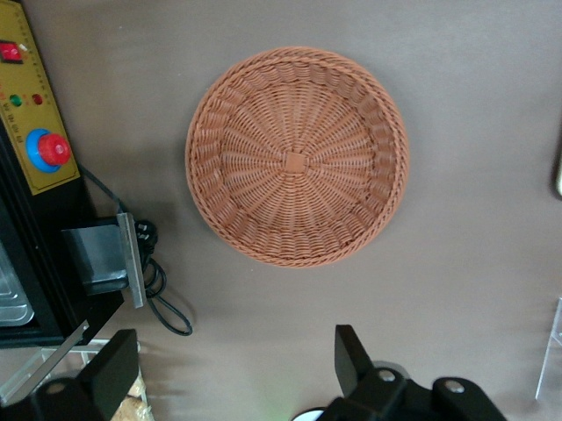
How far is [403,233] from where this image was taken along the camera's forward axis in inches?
20.80

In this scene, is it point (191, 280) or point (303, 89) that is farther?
point (191, 280)

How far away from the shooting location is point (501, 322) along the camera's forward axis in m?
0.57

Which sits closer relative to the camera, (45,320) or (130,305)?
(45,320)

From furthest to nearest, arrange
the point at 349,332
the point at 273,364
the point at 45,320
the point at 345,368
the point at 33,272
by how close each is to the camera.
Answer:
the point at 273,364 > the point at 45,320 > the point at 33,272 > the point at 349,332 > the point at 345,368

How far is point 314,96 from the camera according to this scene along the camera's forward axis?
45.1 cm

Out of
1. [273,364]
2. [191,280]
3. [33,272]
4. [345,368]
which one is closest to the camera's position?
[345,368]

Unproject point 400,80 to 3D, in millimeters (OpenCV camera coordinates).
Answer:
(156, -179, 451)

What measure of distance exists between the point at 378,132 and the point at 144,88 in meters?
0.33

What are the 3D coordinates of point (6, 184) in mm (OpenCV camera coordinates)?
(-327, -36, 400)

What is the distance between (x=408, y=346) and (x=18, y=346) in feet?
2.04

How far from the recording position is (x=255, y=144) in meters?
0.48

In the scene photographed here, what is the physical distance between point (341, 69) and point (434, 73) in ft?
0.46

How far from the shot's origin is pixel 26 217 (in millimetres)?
419

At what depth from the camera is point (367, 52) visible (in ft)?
1.45

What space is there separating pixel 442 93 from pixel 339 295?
0.34 metres

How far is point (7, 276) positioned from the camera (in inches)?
18.81

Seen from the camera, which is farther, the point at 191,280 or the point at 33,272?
the point at 191,280

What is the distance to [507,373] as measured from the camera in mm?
610

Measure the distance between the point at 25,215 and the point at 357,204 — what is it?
0.43m

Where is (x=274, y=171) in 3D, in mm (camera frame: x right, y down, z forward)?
(-13, -63, 493)

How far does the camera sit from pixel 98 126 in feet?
1.64

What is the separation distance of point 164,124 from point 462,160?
16.97 inches
